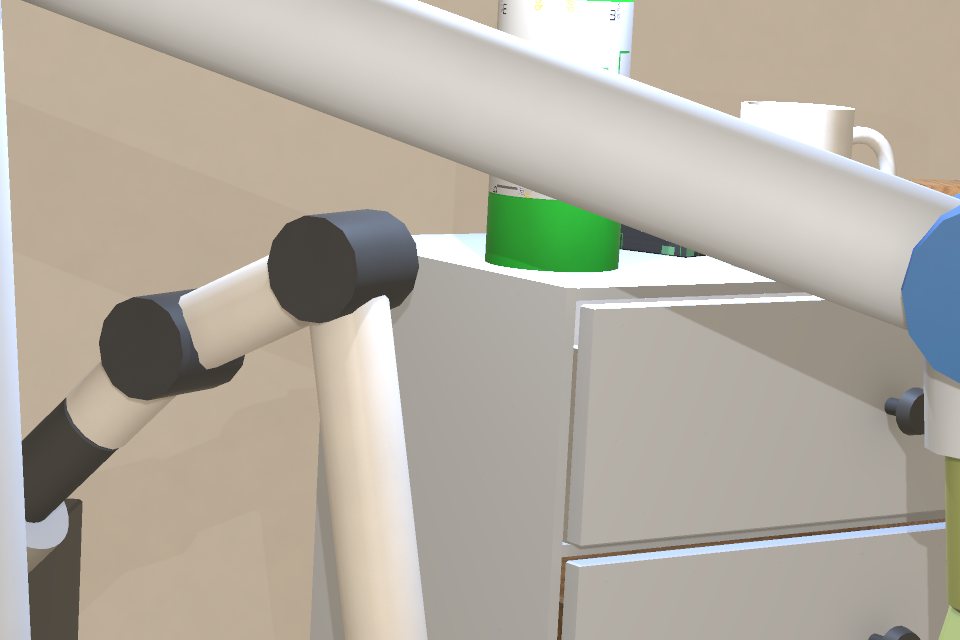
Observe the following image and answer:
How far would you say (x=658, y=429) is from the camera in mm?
1549

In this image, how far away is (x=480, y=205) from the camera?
4.567 m

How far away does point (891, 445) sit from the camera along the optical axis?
1.651 meters

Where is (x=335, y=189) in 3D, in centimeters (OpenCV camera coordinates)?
(-22.8, -20.6, 452.6)

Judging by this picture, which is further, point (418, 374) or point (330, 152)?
point (330, 152)

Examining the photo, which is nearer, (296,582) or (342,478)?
(342,478)

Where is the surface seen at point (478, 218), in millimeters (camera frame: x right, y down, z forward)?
(-2, -162, 4570)

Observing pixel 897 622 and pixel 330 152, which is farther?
pixel 330 152

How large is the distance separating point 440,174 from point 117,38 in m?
0.550

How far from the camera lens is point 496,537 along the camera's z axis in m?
1.575

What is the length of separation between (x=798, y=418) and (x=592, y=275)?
0.470 feet

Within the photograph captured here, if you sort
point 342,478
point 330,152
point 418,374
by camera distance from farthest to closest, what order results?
point 330,152 → point 418,374 → point 342,478

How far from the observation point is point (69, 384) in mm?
4499

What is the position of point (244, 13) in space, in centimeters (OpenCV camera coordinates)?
(-10.3, -13.4, 124.9)

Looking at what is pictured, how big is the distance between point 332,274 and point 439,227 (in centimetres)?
307.6

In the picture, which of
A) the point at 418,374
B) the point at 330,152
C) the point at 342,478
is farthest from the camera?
the point at 330,152

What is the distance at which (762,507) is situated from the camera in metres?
1.600

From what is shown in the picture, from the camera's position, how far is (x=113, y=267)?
448.5 cm

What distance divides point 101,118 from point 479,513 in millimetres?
2952

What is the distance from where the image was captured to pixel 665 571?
1.565 meters

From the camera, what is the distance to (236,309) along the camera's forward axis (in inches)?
60.29

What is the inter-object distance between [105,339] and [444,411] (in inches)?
7.66

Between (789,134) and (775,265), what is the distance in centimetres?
40.3
